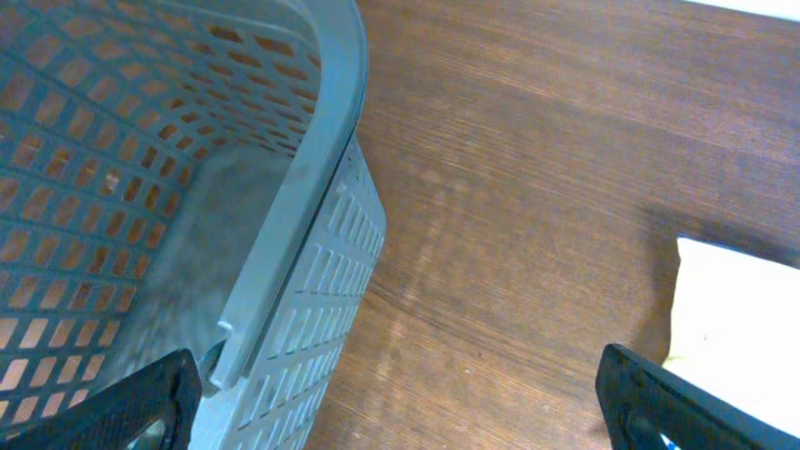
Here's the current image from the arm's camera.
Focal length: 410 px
Relative to my fingertips, how far to the side is the grey basket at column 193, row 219? [centimeters]
Answer: left by 22.7
What's the distance to the grey basket from the camera position? [centimeters]
Answer: 44.0
